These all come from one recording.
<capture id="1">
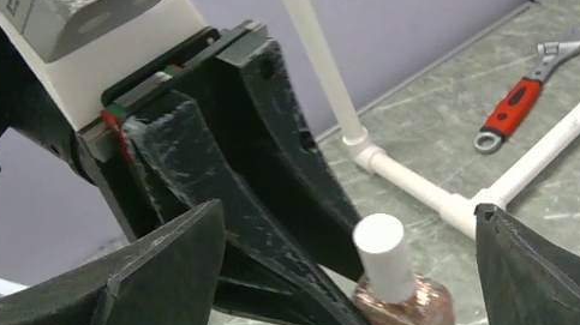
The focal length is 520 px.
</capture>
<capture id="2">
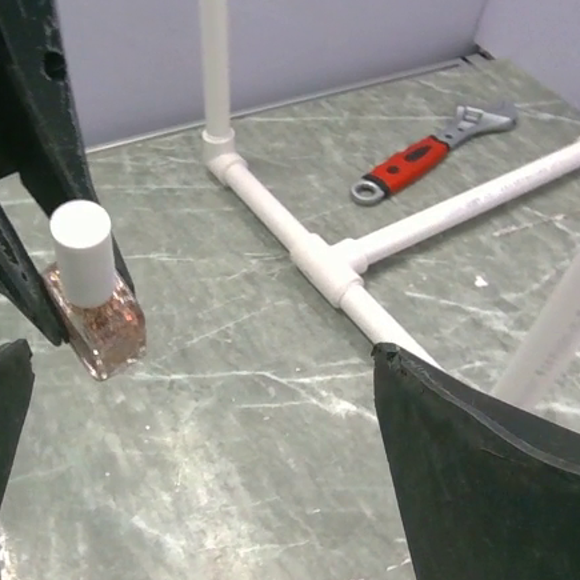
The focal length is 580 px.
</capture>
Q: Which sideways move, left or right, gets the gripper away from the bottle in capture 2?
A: Right
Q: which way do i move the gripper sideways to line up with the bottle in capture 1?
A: Right
